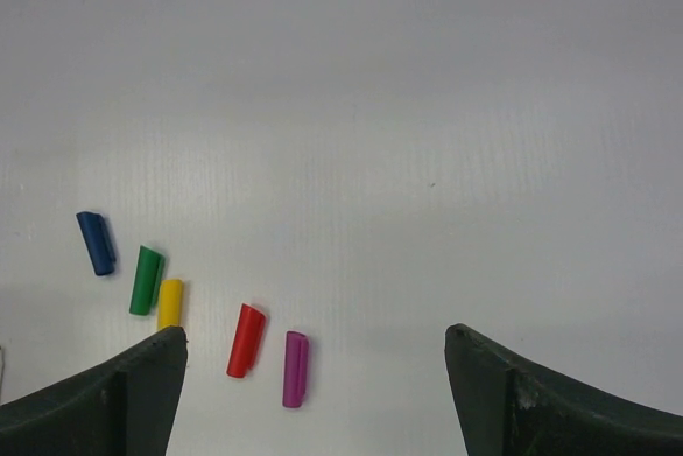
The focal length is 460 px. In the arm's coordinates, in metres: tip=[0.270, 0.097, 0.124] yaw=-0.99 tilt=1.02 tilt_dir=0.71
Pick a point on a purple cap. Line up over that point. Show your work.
Purple cap: at (298, 344)
Spot straight below the gripper: (355, 337)
Offset right in the image ≈ -0.030 m
Offset up in the image ≈ -0.004 m
Image right, in the arm's axes = (cos(yaw), sin(yaw)) = (cos(-0.99), sin(-0.99)) = (0.549, -0.836)
Image up, in the arm's axes = (-sin(yaw), cos(yaw)) = (0.836, 0.549)
Move = offset right × image right + offset up × image up = -0.030 × (0.549, -0.836) + (-0.004) × (0.836, 0.549) = (-0.020, 0.023) m
Goal = tip + move = (0.270, 0.097) + (-0.020, 0.023) = (0.250, 0.120) m
Length of the move = √((-0.020)² + 0.023²) = 0.030 m
Lined up already (within 0.02 m)? 0.030 ≥ 0.02, so no
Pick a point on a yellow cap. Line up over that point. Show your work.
Yellow cap: at (171, 288)
Spot straight below the gripper: (355, 337)
Offset right in the image ≈ -0.107 m
Offset up in the image ≈ 0.028 m
Image right, in the arm's axes = (cos(yaw), sin(yaw)) = (cos(-0.99), sin(-0.99)) = (0.549, -0.836)
Image up, in the arm's axes = (-sin(yaw), cos(yaw)) = (0.836, 0.549)
Move = offset right × image right + offset up × image up = -0.107 × (0.549, -0.836) + 0.028 × (0.836, 0.549) = (-0.035, 0.105) m
Goal = tip + move = (0.270, 0.097) + (-0.035, 0.105) = (0.235, 0.202) m
Length of the move = √((-0.035)² + 0.105²) = 0.111 m
Lined up already (within 0.02 m)? 0.111 ≥ 0.02, so no
